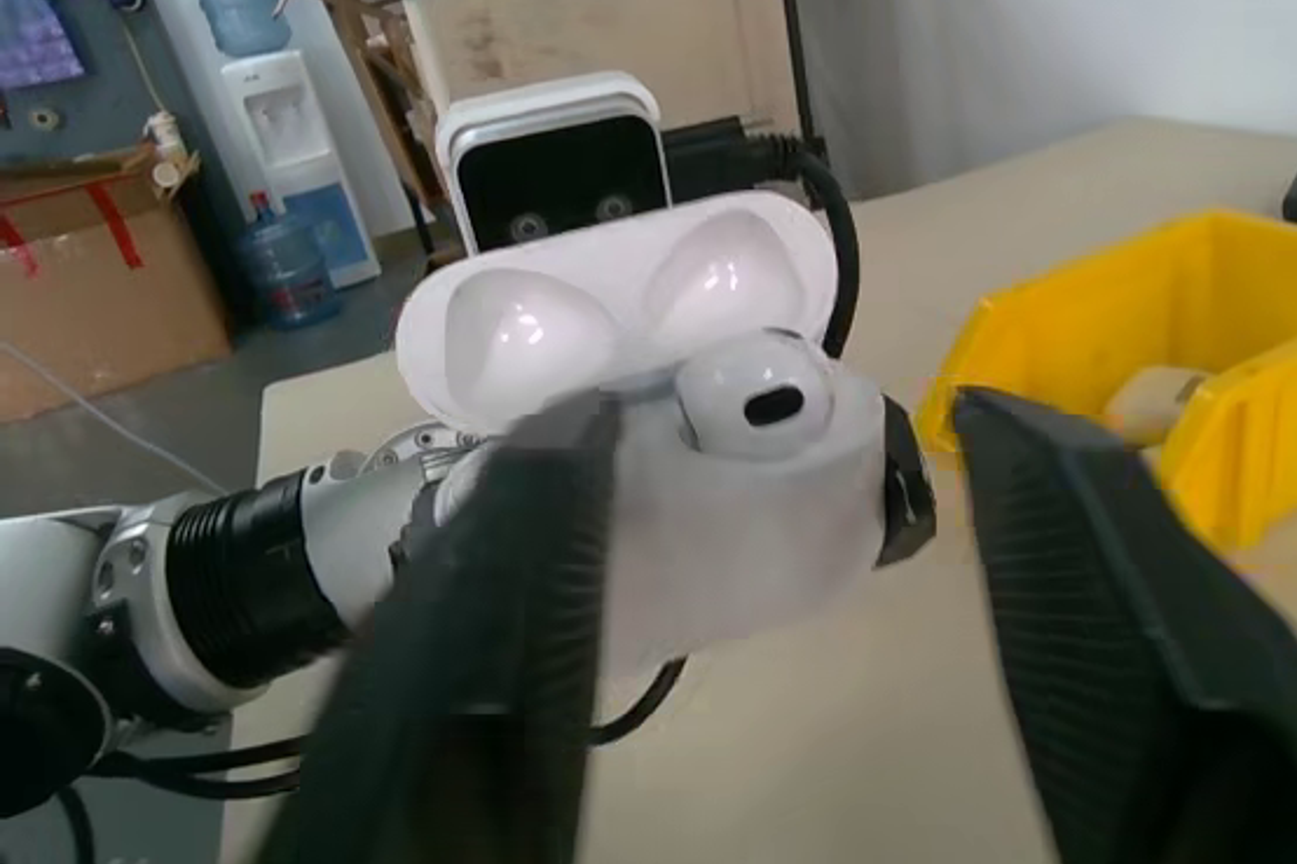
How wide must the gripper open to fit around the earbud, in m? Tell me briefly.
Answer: It measures about 0.018 m.
